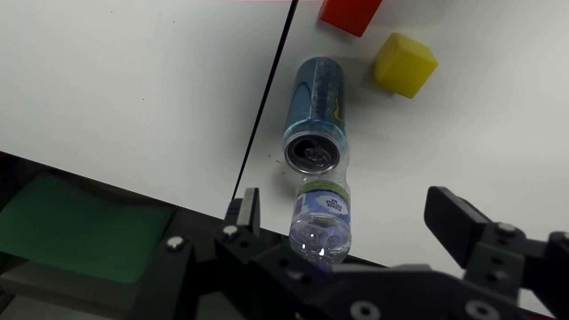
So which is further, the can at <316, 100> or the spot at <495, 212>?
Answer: the spot at <495, 212>
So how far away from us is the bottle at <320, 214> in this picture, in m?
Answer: 0.344 m
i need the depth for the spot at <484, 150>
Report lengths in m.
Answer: 0.459 m
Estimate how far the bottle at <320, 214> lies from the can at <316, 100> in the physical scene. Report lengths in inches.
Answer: 5.0 in
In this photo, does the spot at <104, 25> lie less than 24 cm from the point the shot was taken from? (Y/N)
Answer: N
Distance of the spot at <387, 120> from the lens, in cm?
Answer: 45.0 cm
